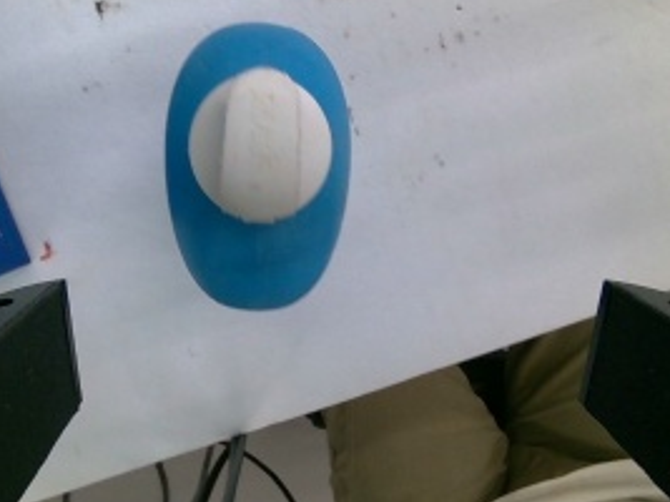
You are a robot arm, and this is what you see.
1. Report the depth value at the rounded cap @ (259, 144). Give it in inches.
roughly 4.5 inches
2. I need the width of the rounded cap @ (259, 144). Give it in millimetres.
roughly 32 millimetres
